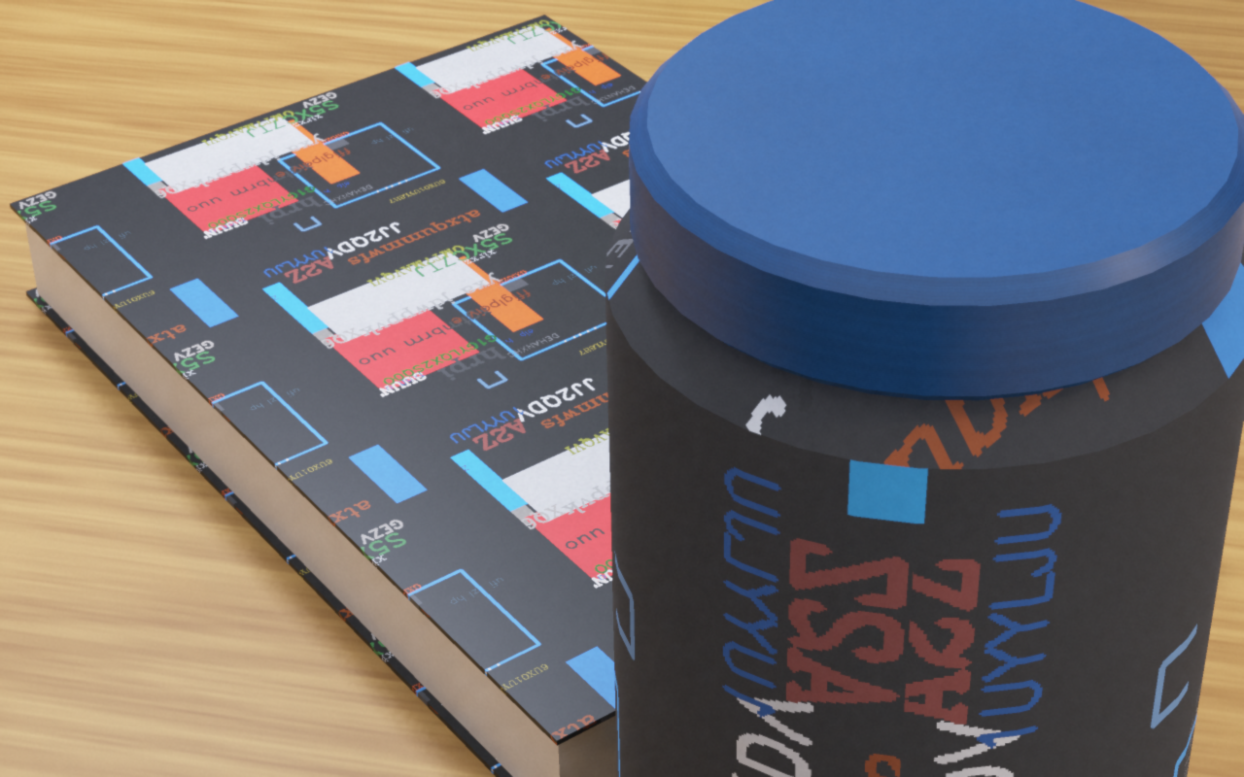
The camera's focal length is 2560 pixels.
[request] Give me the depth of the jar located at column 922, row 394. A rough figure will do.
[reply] 0.26 meters
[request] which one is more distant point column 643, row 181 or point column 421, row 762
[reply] point column 421, row 762
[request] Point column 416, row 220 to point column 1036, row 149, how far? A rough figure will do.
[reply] 0.20 meters
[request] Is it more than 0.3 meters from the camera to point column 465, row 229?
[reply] yep
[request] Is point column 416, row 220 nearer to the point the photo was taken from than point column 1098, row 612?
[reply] nope
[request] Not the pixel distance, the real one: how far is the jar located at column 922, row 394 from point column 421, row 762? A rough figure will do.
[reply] 0.14 meters
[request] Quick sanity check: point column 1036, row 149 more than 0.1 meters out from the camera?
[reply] yep
